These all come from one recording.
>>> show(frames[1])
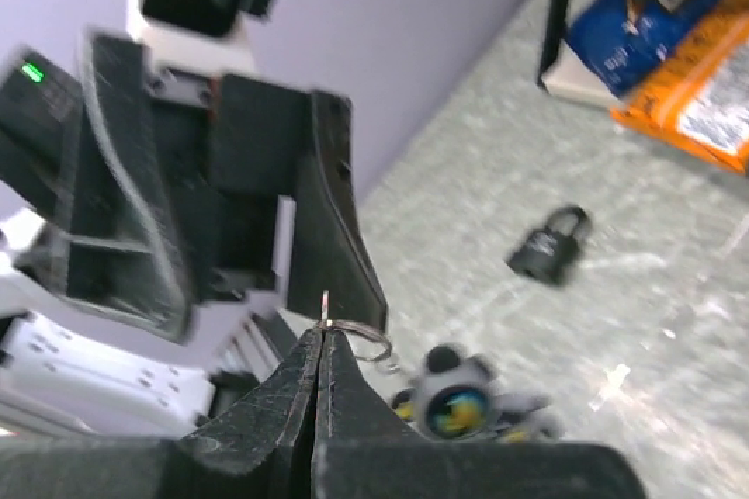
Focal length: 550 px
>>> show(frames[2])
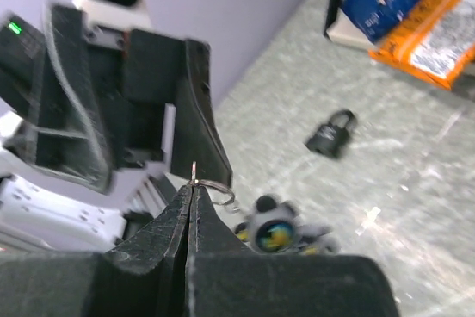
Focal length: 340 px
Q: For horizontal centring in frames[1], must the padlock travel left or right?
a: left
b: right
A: a
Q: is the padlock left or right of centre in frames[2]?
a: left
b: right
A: b
